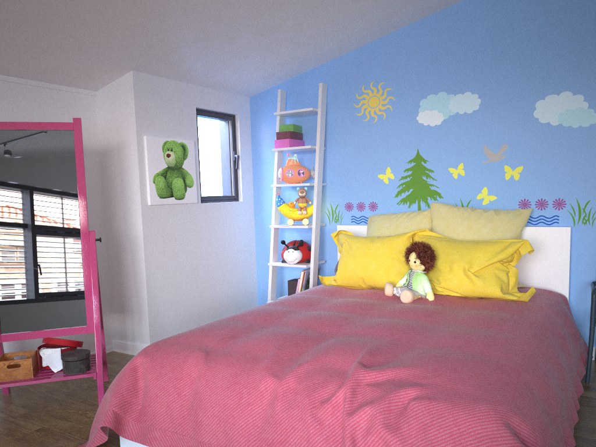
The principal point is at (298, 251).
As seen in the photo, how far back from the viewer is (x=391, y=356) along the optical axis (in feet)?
6.19

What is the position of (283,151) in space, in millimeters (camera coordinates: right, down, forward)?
(-114, -772, 3971)

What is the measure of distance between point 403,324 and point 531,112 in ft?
5.79

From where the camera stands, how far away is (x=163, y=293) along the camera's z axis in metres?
3.49

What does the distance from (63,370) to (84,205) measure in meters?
0.86

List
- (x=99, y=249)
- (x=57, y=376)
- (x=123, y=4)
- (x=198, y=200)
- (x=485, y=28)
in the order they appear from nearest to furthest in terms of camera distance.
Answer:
(x=123, y=4) < (x=57, y=376) < (x=485, y=28) < (x=99, y=249) < (x=198, y=200)

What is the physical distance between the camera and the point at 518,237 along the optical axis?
9.98 ft

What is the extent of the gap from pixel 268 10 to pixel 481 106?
1.47 m

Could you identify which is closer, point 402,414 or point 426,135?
point 402,414

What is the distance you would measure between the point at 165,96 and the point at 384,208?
170 centimetres

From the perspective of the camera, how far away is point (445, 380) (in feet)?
5.39

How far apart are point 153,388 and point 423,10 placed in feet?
9.19

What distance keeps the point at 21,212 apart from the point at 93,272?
1.53 feet

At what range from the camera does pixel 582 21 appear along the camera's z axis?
2959mm

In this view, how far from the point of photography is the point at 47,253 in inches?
106

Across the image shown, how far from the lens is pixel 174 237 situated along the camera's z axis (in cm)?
356

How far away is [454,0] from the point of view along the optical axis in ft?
10.7

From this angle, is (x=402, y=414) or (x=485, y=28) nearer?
(x=402, y=414)

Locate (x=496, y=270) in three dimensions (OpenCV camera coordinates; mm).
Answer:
(1054, 101, 2732)

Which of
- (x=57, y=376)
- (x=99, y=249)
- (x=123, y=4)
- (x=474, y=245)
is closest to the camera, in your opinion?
(x=123, y=4)

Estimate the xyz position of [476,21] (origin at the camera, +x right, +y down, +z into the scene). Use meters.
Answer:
(1.13, -1.45, 3.25)

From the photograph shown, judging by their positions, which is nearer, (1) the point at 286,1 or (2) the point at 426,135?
(1) the point at 286,1

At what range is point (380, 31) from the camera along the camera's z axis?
3488 mm
